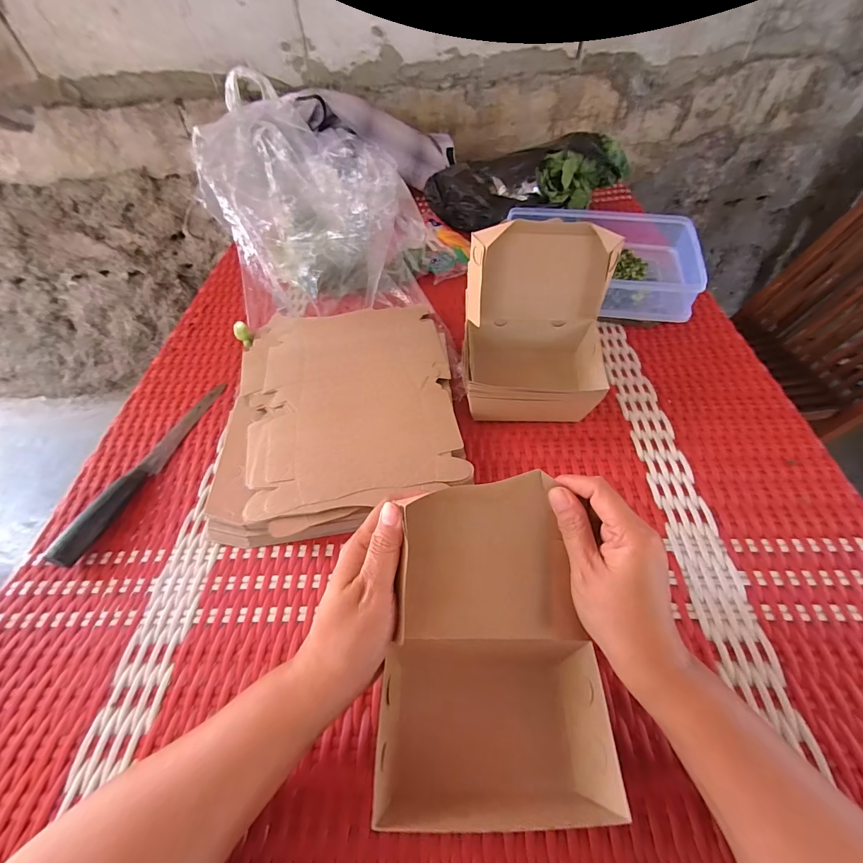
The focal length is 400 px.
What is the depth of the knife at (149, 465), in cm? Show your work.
Edge pixels: (220, 383), (54, 565)
Physical size across the line of sight: about 27.0 cm
Size in the image = sqrt((220 - 54)^2 + (565 - 383)^2) = 246 px
Depth = focal length * physical size / size in the image = 400 * 27.0 / 246 = 43.9 cm
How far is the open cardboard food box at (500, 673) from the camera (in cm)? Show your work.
Edge pixels: (506, 478), (504, 832)
Physical size across the line of sight: about 22.9 cm
Size in the image = sqrt((506 - 504)^2 + (832 - 478)^2) = 354 px
Depth = focal length * physical size / size in the image = 400 * 22.9 / 354 = 25.9 cm
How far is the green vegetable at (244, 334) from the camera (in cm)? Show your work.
Edge pixels: (234, 323), (251, 345)
Physical size across the line of sight: about 4.0 cm
Size in the image = sqrt((251 - 234)^2 + (345 - 323)^2) = 28 px
Depth = focal length * physical size / size in the image = 400 * 4.0 / 28 = 57.1 cm
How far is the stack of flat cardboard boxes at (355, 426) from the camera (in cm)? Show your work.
Edge pixels: (213, 472), (473, 472)
Physical size across the line of sight: about 30.8 cm
Size in the image = 473 - 213 = 260 px
Depth = focal length * physical size / size in the image = 400 * 30.8 / 260 = 47.4 cm
